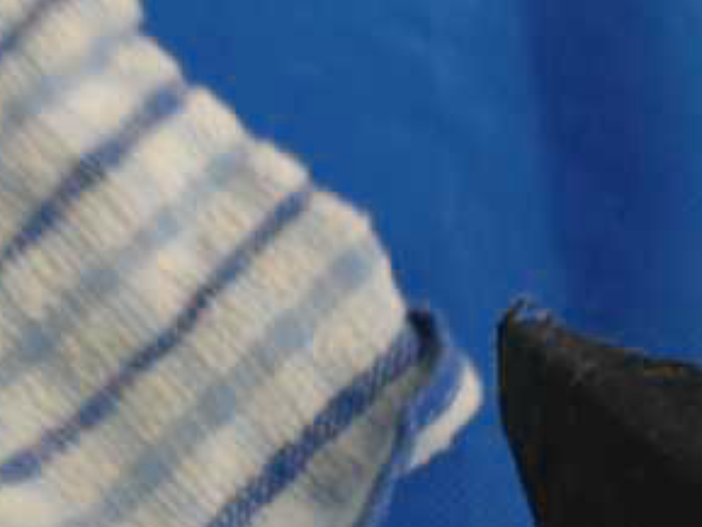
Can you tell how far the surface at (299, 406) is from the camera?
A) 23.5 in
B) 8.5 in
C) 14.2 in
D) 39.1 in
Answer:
B
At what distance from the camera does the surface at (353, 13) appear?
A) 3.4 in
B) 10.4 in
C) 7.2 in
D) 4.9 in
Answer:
B
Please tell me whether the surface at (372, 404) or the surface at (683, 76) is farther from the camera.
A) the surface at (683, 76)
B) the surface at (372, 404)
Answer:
A
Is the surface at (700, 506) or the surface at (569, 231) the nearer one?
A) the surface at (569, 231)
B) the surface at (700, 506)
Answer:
B
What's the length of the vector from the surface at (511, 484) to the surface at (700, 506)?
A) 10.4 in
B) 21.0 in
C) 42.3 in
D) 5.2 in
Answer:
D
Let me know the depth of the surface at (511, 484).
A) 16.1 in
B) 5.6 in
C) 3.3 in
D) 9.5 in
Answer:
D
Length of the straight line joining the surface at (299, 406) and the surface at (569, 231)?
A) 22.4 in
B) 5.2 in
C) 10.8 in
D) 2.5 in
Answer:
D
